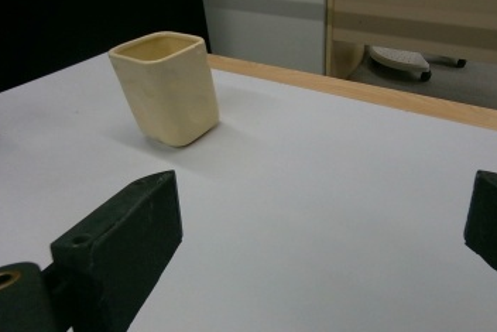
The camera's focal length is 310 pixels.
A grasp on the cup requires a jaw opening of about 10 centimeters.
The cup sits 30 centimeters from the camera.
